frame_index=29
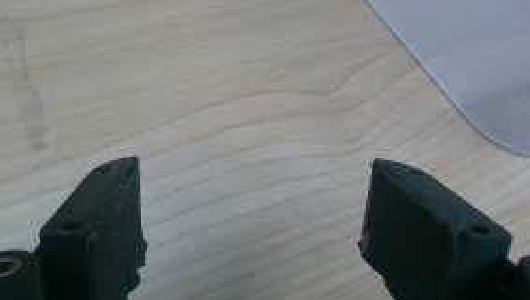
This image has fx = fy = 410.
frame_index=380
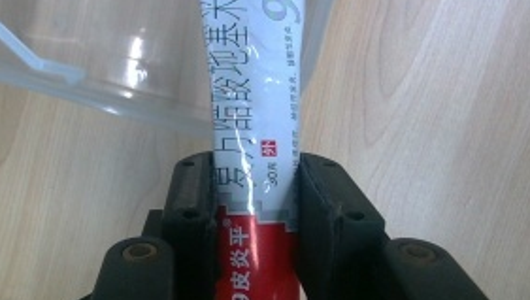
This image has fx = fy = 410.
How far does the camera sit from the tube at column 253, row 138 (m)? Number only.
0.10

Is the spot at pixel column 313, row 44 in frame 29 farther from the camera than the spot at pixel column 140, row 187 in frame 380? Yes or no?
no

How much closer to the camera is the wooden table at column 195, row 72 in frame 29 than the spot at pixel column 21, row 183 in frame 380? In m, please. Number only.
0.08

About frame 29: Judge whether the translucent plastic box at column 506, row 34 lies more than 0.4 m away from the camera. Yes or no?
no

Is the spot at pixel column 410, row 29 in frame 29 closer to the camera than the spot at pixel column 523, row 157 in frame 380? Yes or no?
yes

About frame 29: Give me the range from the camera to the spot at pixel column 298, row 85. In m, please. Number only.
0.19

